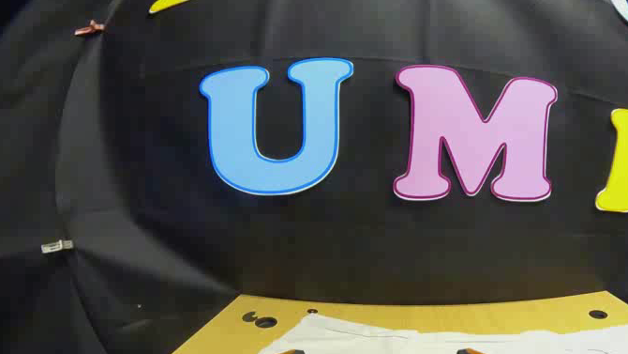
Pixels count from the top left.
For this image, determine the depth of the point at column 607, row 100.
a) 0.190 m b) 1.946 m c) 0.897 m d) 0.413 m
d)
Camera-to-point at column 560, row 165 range?
a) 1.186 m b) 0.750 m c) 0.474 m d) 0.299 m
c)
In the actual world, the point at column 607, row 100 is how far from the point at column 465, row 239?
a) 0.774 m b) 0.520 m
b)
Between the point at column 300, row 138 and the point at column 560, row 165, what's the distance?
a) 2.186 m b) 0.276 m c) 0.550 m d) 1.097 m
c)
